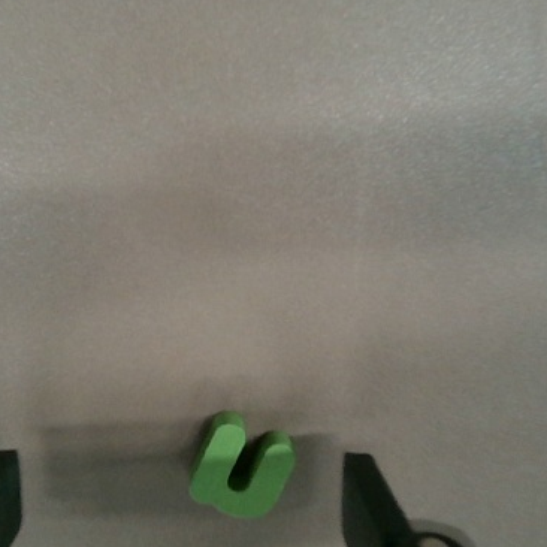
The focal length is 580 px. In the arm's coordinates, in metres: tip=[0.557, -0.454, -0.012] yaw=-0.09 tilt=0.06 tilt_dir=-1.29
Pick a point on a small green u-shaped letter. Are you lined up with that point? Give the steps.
Small green u-shaped letter: at (244, 465)
Where the gripper would land: (180, 488)
Error right in the picture ≈ 0.017 m
Error up in the picture ≈ 0.009 m
Picture right, in the arm's axes = (cos(yaw), sin(yaw)) = (cos(-0.09), sin(-0.09)) = (0.996, -0.090)
Picture up, in the arm's axes = (-sin(yaw), cos(yaw)) = (0.090, 0.996)
Move = error right × picture right + error up × picture up = 0.017 × (0.996, -0.090) + 0.009 × (0.090, 0.996) = (0.018, 0.007) m
Target = tip + move = (0.557, -0.454) + (0.018, 0.007) = (0.575, -0.447) m
Length of the move = √(0.018² + 0.007²) = 0.019 m
Lined up (within 0.02 m)? 0.019 < 0.02, so yes
